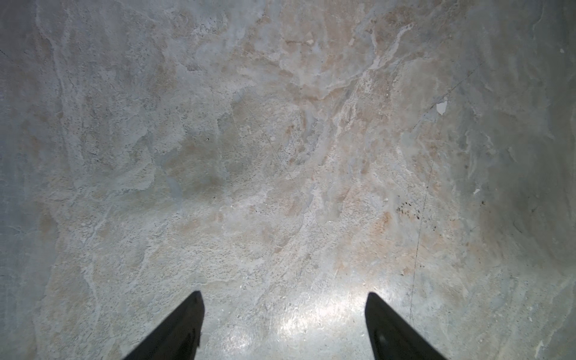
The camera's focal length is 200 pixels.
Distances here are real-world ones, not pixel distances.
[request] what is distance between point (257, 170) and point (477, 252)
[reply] About 29.4 centimetres.
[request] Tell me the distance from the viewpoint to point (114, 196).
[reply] About 19.3 centimetres.
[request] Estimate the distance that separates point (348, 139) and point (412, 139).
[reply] About 8.8 centimetres.
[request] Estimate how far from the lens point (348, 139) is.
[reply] About 24.0 centimetres.
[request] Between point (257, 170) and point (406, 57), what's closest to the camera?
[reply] Point (257, 170).
